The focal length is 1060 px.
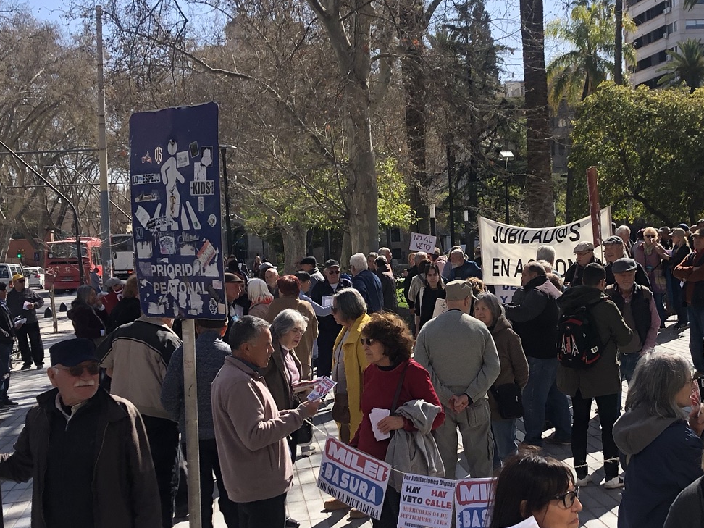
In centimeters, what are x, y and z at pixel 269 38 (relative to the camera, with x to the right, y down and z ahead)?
(-191, -536, 2585)

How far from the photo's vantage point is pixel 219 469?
7.84 metres

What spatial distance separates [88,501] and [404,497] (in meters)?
1.66

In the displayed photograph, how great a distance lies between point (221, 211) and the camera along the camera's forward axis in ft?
16.9

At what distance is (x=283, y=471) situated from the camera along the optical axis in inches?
237

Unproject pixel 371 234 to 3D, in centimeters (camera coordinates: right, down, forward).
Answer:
(40, -58, 2084)

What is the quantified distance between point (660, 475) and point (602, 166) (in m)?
31.2

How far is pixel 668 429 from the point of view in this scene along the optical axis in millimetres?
4278

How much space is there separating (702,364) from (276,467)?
8.63m

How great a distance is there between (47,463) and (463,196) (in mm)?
35775

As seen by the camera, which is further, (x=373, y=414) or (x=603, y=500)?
(x=603, y=500)

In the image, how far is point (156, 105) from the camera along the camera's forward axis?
23485 millimetres

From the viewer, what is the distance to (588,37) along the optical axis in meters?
52.7

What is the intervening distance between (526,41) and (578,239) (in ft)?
23.5

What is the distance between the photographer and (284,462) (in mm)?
6021

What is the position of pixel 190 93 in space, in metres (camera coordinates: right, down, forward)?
(-3.33, -3.57, 23.04)

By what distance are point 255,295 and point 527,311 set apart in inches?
120

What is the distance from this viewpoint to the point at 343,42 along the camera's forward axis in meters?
19.9

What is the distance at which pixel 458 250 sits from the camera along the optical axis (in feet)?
48.0

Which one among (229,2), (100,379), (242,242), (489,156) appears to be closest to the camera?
(100,379)

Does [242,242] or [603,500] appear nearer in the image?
[603,500]

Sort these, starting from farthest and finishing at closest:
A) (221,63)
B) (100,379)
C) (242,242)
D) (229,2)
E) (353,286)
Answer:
(242,242)
(221,63)
(229,2)
(353,286)
(100,379)

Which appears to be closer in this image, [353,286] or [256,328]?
[256,328]
